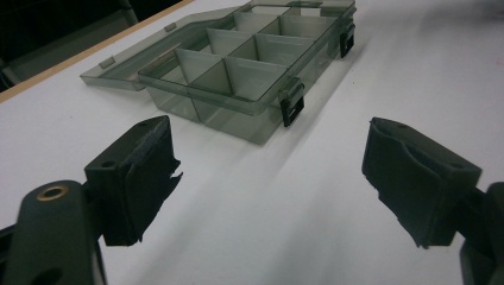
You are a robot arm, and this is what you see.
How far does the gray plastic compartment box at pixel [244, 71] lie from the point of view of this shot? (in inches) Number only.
8.7

